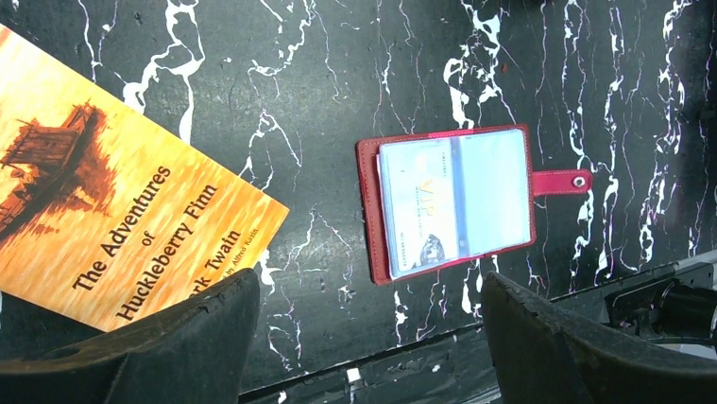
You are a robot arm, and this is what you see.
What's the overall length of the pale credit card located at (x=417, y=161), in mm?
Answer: approximately 93 mm
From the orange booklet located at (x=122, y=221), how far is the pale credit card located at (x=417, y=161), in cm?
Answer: approximately 18.7 cm
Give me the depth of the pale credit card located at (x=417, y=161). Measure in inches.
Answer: approximately 11.5 in
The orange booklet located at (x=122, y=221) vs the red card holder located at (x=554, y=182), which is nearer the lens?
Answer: the orange booklet
